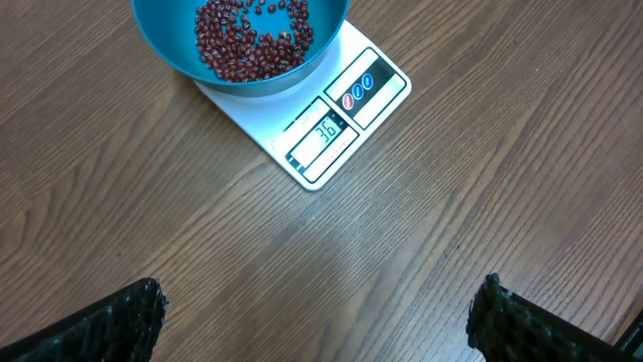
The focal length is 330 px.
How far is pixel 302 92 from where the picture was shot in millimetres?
313

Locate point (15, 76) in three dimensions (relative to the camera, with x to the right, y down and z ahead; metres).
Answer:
(-0.318, -0.109, 0.335)

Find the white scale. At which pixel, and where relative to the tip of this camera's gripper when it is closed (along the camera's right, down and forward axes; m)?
[332, 127], offset (0.010, -0.087, 0.219)

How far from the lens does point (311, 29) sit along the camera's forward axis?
304 millimetres

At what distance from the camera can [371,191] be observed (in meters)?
0.324

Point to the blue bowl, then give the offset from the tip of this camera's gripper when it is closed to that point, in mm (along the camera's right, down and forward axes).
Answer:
[241, 45], offset (-74, -159, 204)

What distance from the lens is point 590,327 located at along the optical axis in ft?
1.010

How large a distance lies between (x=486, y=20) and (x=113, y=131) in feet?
1.359

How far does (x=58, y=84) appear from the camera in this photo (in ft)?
1.097

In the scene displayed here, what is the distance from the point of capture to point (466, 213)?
1.058 feet

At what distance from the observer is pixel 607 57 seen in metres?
0.352

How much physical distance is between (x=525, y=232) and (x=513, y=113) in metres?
0.124

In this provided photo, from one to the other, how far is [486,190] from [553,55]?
171mm

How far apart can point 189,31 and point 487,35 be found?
0.309 m

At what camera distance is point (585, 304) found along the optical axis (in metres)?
0.311

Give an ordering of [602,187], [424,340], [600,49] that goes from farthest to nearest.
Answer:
1. [600,49]
2. [602,187]
3. [424,340]

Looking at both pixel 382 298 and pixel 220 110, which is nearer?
pixel 382 298

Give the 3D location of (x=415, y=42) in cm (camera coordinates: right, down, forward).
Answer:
(10.0, -15.1, 35.0)

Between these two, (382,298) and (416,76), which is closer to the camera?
(382,298)
